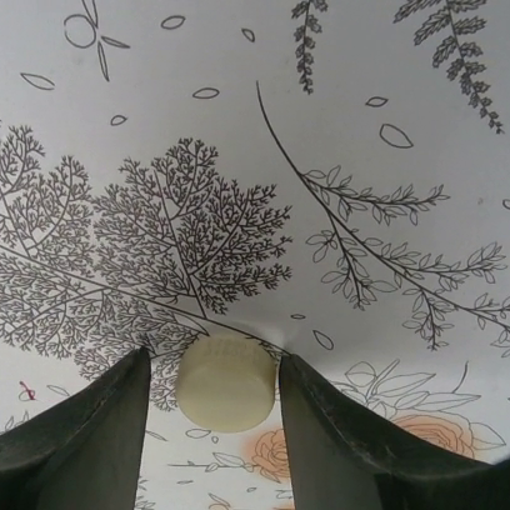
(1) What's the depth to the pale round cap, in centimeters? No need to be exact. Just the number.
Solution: 14
